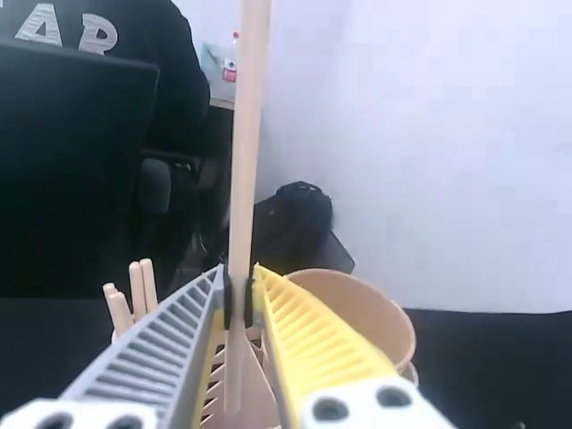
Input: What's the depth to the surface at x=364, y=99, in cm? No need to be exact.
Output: ~103 centimetres
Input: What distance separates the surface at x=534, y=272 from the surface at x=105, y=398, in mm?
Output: ~737 millimetres
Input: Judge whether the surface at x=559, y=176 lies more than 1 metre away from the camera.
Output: no
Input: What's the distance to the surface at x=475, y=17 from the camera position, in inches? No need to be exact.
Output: ~30 inches
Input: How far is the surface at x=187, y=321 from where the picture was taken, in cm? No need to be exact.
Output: ~10 centimetres
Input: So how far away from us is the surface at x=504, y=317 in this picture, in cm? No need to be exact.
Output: ~56 centimetres
